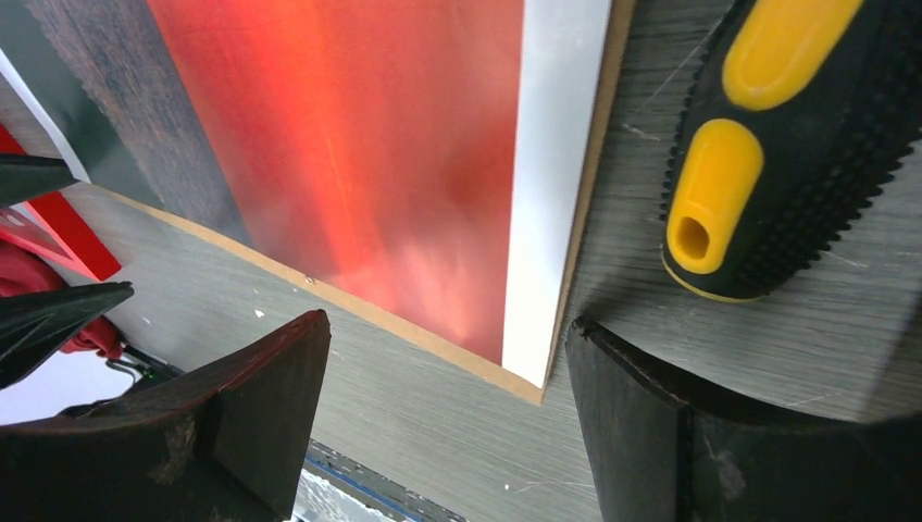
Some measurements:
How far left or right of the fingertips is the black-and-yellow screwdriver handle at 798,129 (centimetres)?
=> right 4.8
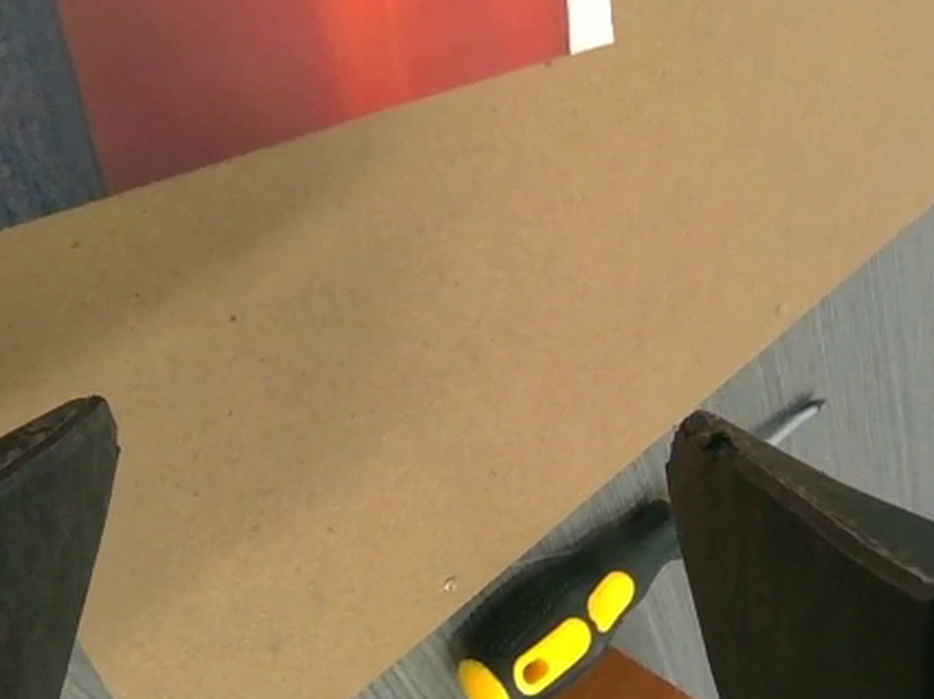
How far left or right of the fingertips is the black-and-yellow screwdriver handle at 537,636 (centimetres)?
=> right 4.1
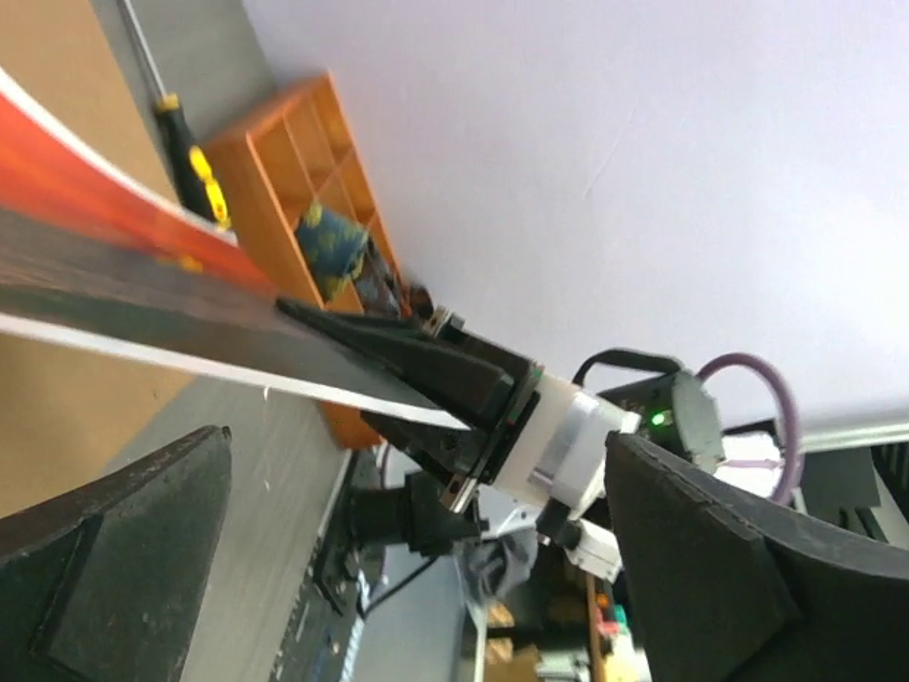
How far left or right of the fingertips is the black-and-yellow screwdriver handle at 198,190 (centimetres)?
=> left 17.5
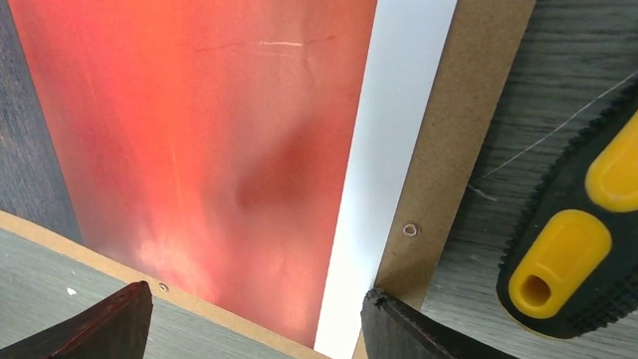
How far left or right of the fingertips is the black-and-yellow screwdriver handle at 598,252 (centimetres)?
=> right 6.7
